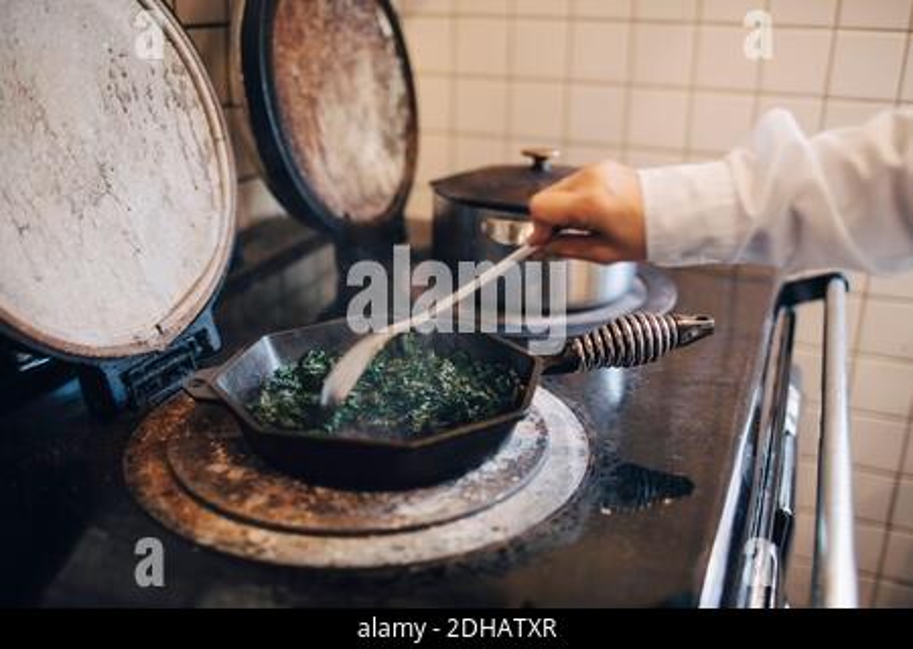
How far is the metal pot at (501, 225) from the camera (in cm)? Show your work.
Opposite edges: (433, 195), (635, 266)
Actual size ≈ 26.9 cm
Apparent size = sqrt((635 - 433)^2 + (266 - 195)^2) = 214 px
Focal length ≈ 820 px
Distance from the camera = focal length * actual size / apparent size = 820 * 26.9 / 214 = 103.1 cm
